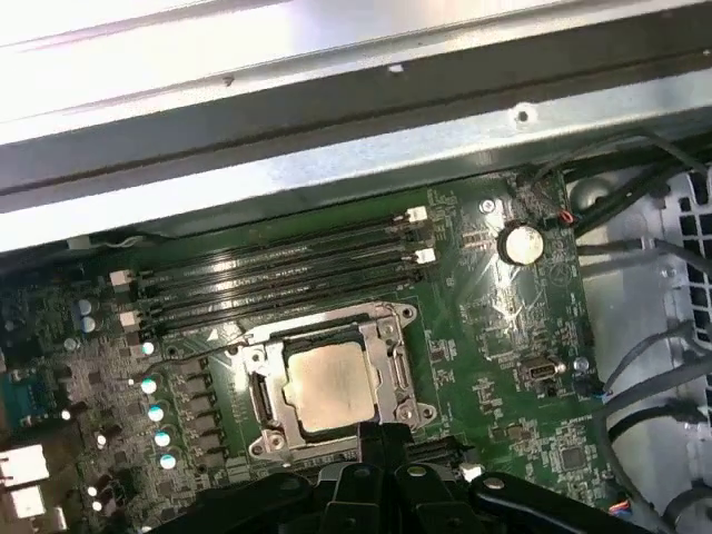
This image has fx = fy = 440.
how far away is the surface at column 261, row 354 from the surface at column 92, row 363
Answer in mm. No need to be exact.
92 millimeters.
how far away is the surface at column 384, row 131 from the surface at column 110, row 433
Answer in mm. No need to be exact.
230 millimeters.
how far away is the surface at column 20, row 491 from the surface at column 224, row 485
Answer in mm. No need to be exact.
95 millimeters.
